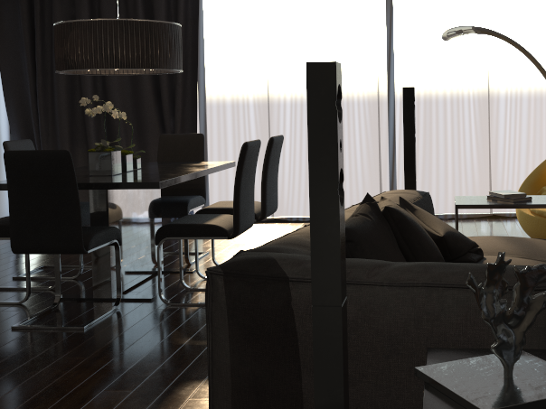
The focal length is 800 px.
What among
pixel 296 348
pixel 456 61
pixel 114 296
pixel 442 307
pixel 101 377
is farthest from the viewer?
pixel 456 61

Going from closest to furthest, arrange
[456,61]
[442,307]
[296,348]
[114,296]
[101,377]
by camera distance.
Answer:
[442,307] → [296,348] → [101,377] → [114,296] → [456,61]

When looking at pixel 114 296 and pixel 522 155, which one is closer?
pixel 114 296

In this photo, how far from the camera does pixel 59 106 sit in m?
7.88

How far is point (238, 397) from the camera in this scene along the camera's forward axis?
2424 mm

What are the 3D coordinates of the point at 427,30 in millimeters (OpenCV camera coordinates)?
(1518, -1721, 7655)

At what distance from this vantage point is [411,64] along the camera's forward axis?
7745 millimetres

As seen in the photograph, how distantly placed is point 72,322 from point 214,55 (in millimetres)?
4034

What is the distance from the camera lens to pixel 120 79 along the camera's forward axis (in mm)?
7904

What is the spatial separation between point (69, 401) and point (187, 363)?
0.59 meters

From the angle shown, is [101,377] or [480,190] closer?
[101,377]

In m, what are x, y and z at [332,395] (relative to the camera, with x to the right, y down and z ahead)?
(0.14, 0.46, 1.94)

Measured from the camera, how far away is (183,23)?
7.73 m

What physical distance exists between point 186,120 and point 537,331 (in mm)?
6164

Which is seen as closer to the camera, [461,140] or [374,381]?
[374,381]

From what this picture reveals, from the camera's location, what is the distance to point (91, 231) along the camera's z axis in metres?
4.60

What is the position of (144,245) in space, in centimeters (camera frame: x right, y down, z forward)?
(-86, 27, 556)

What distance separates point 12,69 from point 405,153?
477 cm

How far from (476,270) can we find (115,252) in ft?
9.99

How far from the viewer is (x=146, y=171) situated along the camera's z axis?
210 inches

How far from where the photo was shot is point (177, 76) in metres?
7.79

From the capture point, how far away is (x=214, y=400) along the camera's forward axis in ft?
8.15

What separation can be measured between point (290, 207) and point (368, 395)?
581 cm
